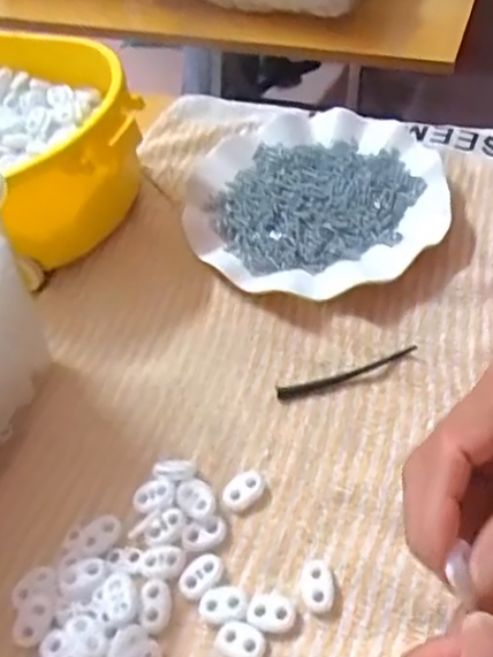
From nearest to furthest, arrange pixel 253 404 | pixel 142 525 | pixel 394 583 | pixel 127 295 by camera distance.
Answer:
1. pixel 394 583
2. pixel 142 525
3. pixel 253 404
4. pixel 127 295

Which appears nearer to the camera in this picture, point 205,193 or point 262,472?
point 262,472

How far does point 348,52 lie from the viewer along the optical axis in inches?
24.60

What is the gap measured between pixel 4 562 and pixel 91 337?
135 mm

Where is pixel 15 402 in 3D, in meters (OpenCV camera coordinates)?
(-0.127, 0.039, 0.404)

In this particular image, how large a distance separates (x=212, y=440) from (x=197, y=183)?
0.20 m

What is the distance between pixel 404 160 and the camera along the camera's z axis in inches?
18.99

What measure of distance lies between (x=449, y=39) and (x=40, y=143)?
1.249ft

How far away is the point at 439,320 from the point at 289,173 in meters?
0.16

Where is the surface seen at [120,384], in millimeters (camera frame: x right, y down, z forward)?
(-74, 32, 423)

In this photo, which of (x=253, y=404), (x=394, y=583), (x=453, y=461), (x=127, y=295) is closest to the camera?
(x=453, y=461)

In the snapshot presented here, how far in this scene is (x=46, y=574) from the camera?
14.21 inches

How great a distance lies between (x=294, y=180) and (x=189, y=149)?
118mm

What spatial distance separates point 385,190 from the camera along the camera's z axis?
467 millimetres

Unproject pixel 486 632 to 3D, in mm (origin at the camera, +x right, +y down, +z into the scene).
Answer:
(82, 102, 232)

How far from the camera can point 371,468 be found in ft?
1.21

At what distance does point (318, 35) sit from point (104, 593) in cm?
52.3

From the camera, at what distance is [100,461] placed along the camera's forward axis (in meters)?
0.40

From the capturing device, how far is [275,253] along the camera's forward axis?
44.5 cm

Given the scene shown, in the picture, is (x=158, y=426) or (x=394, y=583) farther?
(x=158, y=426)

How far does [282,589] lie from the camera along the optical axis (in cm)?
33.9

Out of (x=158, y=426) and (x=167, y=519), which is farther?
(x=158, y=426)

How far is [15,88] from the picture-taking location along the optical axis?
0.51 metres
